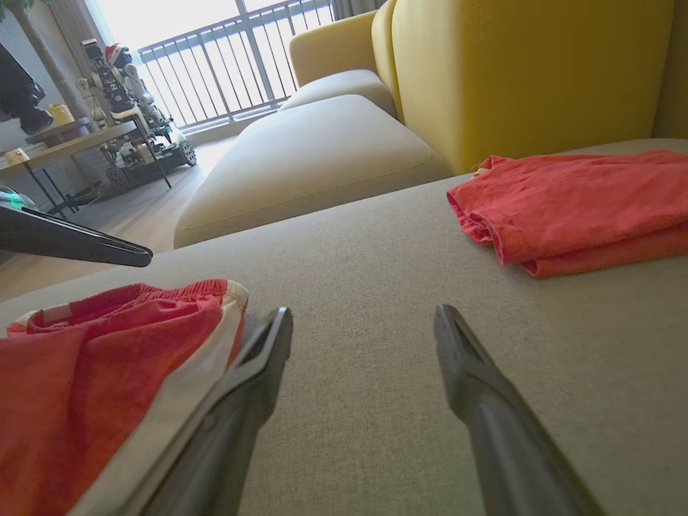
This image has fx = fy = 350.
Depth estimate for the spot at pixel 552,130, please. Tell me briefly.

Roughly 56.5 cm.

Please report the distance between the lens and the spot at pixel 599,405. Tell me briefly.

16.1 cm from the camera.

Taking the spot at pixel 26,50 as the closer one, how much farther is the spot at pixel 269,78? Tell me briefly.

86.7 cm, approximately.

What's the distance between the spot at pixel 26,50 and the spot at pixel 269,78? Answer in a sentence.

I'd say 202.5 cm.

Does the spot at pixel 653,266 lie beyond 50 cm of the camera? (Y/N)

N

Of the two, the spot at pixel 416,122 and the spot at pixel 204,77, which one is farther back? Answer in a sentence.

The spot at pixel 204,77 is further away.

